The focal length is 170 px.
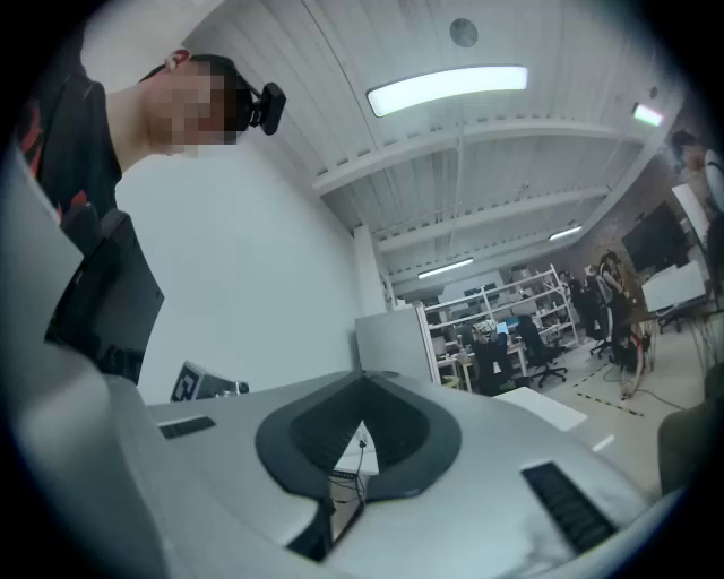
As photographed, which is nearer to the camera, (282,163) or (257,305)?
(257,305)

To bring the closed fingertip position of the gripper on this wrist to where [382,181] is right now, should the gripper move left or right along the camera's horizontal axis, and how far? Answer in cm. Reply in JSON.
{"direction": "right", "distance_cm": 25.7}

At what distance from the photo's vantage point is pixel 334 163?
4.911 feet

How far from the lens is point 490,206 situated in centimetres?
224.5

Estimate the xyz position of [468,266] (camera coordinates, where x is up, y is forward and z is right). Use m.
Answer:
(0.478, 3.922, 2.749)

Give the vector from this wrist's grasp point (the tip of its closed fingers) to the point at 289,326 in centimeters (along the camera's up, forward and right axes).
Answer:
(-16.6, 74.8, -37.5)

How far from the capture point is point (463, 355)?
252.8cm

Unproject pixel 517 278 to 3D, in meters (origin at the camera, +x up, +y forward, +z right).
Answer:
(0.143, 3.100, 3.580)

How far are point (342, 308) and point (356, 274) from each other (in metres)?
0.711

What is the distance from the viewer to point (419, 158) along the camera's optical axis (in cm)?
151.0

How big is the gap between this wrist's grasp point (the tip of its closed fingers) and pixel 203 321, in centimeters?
65.4

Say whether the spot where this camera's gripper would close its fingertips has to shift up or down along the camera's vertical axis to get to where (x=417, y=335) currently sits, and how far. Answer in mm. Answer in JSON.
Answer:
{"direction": "down", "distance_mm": 320}

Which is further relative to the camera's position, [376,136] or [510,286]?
[510,286]

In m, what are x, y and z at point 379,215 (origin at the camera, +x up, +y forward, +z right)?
(0.980, 2.295, 0.260)

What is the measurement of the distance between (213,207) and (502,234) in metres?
4.638

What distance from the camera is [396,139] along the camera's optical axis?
1.308 meters

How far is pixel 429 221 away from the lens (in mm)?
2509

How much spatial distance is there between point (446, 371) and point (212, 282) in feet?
11.711

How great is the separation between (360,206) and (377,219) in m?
0.384

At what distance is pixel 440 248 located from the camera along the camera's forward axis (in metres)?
3.358

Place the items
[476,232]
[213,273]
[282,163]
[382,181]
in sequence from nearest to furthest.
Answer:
[213,273] < [282,163] < [382,181] < [476,232]

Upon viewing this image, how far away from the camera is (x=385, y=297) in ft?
6.856

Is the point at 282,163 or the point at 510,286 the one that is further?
the point at 510,286

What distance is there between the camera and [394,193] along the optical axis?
1954 mm

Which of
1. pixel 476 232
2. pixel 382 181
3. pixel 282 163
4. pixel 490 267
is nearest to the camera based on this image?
pixel 282 163

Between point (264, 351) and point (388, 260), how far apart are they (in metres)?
3.200

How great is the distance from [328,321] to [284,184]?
1091 mm
